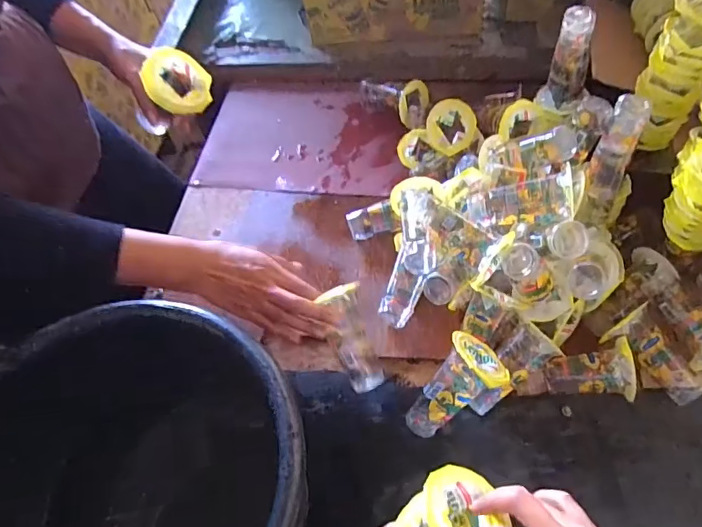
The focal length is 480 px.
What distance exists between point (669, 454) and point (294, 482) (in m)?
0.439

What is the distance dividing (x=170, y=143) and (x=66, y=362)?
1.486m

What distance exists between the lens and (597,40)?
29.89 inches

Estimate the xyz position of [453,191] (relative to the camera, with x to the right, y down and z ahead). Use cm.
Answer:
(14.1, -9.6, 63.5)

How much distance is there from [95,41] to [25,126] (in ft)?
0.561

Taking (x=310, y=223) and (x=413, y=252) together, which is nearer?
(x=413, y=252)

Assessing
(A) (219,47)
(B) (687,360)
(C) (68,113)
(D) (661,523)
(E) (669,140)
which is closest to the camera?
(D) (661,523)

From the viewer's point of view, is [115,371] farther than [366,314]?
No

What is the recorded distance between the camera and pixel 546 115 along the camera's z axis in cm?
67.7

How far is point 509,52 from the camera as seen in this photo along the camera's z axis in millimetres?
880

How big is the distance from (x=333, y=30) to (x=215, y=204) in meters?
0.413

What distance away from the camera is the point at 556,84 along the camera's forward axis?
64.9 centimetres

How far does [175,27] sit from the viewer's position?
0.999 meters

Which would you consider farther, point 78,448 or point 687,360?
point 687,360

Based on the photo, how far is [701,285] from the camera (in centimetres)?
59.4

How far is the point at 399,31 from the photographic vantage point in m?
0.928

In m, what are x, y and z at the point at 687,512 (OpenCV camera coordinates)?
(0.370, 0.274, 0.458)

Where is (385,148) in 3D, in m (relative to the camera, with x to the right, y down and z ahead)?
(0.066, -0.194, 0.835)

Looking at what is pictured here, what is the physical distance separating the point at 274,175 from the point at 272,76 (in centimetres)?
24.9

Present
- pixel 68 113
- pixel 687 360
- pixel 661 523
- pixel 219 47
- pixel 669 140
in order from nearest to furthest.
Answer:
1. pixel 661 523
2. pixel 687 360
3. pixel 669 140
4. pixel 68 113
5. pixel 219 47

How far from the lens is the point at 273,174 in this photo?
33.37 inches

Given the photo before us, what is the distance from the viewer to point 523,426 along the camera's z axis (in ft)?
1.770

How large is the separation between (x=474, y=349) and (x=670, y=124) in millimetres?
407
